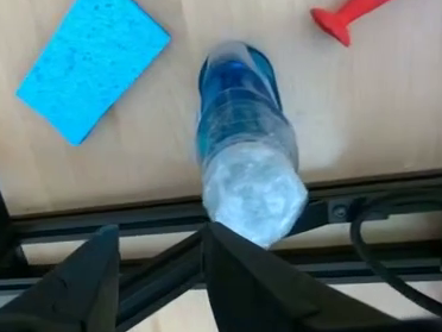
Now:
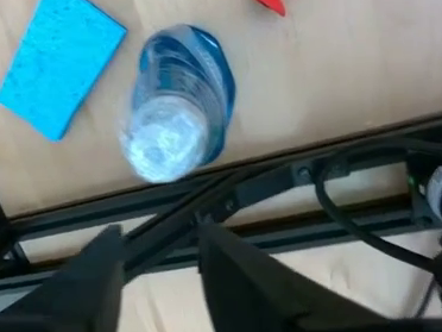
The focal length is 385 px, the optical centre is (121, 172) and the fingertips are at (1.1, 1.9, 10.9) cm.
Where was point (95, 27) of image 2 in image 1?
[137, 30]
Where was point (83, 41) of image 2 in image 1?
[122, 43]
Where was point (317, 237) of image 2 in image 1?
[340, 274]
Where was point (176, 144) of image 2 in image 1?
[280, 209]
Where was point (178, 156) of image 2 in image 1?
[282, 222]
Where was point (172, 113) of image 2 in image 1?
[273, 171]
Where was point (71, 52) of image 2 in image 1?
[107, 54]
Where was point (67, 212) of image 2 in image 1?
[77, 220]
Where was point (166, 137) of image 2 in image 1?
[271, 201]
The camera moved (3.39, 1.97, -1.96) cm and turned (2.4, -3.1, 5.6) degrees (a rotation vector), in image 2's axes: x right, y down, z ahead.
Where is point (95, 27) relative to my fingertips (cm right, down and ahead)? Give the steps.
In image 1: (137, 30)
Lens distortion: small
Corrected for the turn = (137, 30) rotated by (-2.4, 3.1, -5.6) degrees = (145, 46)
Shift in x = 145 - 95 = 50 px
Pixels from centre = 145 - 121 = 24 px
Depth = (focal length · move right - pixels from centre · move ahead) / shift = (385 · 3.39 - 24 · (-1.96)) / 50 = (1305.15 - (-47.04)) / 50 = 1352.19 / 50 = 27.0 cm
Right of the camera = (x - centre x) · depth / focal length = (95 - 121) · 27.0 / 385 = -1.8 cm
Down from the camera = (y - centre y) · depth / focal length = (27 - 172) · 27.0 / 385 = -10.2 cm
From the fingertips = (right, down, depth) - fingertips = (-1.8, -10.2, 27.0) - (1.1, 1.9, 10.9) = (-2.9, -12.1, 16.1) cm
Would closing now pinch that exact spot? no
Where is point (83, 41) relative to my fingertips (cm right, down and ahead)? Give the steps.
In image 1: (122, 43)
Lens distortion: small
Corrected for the turn = (122, 43) rotated by (-2.4, 3.1, -5.6) degrees = (131, 60)
Shift in x = 131 - 83 = 48 px
Pixels from centre = 131 - 121 = 10 px
Depth = (focal length · move right - pixels from centre · move ahead) / shift = (385 · 3.39 - 10 · (-1.96)) / 48 = (1305.15 - (-19.6)) / 48 = 1324.75 / 48 = 27.6 cm
Right of the camera = (x - centre x) · depth / focal length = (83 - 121) · 27.6 / 385 = -2.7 cm
Down from the camera = (y - centre y) · depth / focal length = (41 - 172) · 27.6 / 385 = -9.4 cm
From the fingertips = (right, down, depth) - fingertips = (-2.7, -9.4, 27.6) - (1.1, 1.9, 10.9) = (-3.8, -11.3, 16.7) cm
Would closing now pinch that exact spot? no
